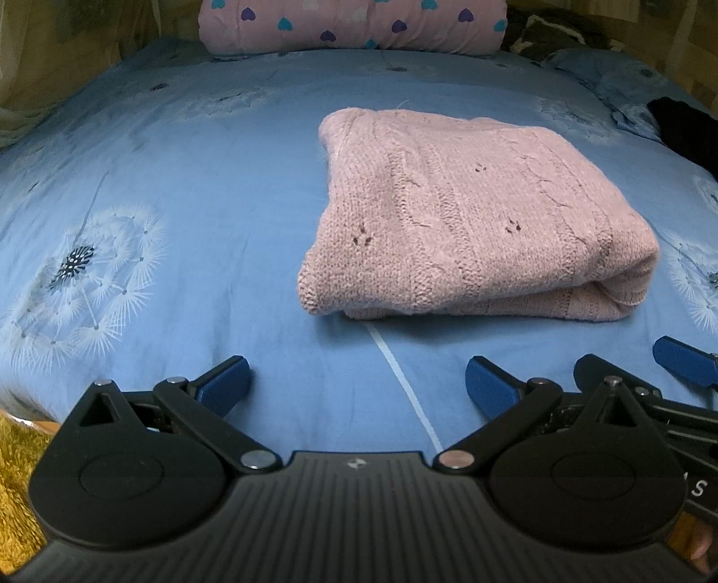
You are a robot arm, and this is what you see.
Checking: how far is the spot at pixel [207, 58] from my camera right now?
82.6 centimeters
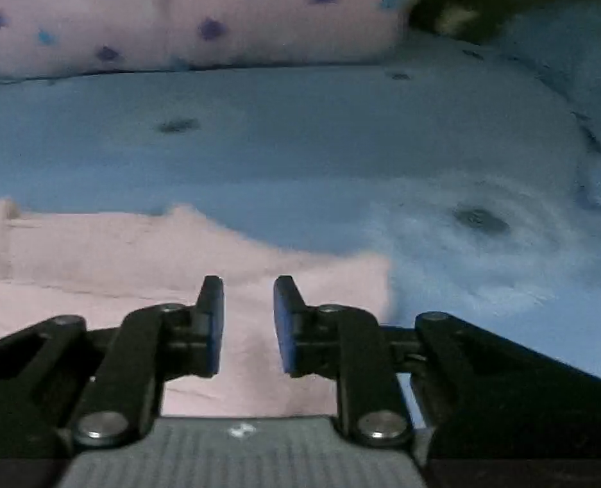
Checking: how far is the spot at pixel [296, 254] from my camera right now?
31.2 centimeters
